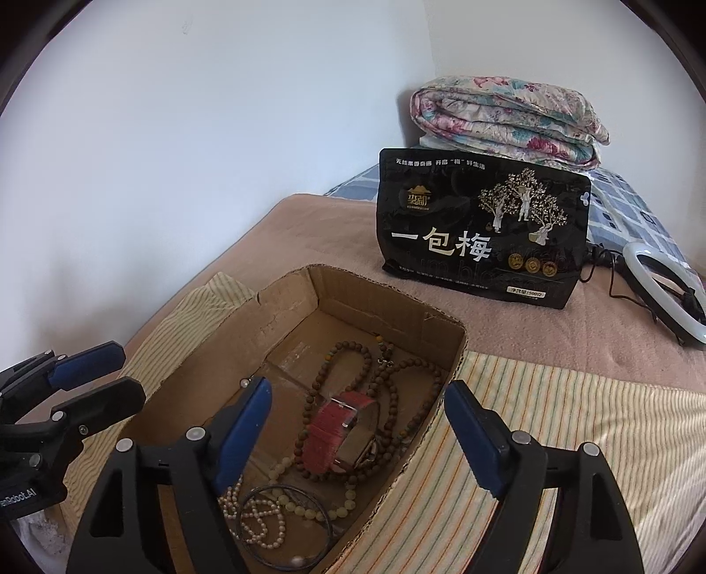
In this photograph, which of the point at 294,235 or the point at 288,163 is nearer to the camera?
the point at 294,235

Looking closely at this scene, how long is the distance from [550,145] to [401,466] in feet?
3.41

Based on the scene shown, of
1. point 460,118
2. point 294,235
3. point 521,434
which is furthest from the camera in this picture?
point 460,118

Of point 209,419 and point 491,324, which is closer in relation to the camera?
point 209,419

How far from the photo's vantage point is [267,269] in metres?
0.38

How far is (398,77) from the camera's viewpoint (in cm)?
73.4

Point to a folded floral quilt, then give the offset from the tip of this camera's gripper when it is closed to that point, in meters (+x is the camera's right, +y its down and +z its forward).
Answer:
(508, 119), offset (0.527, -0.679, 0.531)

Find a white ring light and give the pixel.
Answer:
(662, 287)

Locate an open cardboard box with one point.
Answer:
(287, 287)

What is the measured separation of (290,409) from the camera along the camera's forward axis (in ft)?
0.69

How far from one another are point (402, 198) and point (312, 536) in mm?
321

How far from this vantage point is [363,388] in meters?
0.21

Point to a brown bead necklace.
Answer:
(353, 353)

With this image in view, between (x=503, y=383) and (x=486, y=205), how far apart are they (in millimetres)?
176

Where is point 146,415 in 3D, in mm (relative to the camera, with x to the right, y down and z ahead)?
(-169, 88, 159)

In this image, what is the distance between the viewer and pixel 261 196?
0.49 meters

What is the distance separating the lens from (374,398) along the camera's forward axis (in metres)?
0.21

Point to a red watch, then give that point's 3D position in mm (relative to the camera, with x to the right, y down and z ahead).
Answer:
(336, 428), at (-11, 69, 142)

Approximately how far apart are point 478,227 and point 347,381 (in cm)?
20.3

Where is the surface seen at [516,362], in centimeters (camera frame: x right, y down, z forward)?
(14.7, 5.1, 21.2)

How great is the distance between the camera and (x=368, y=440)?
183mm

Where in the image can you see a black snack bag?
(481, 230)

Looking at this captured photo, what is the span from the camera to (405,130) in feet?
2.93
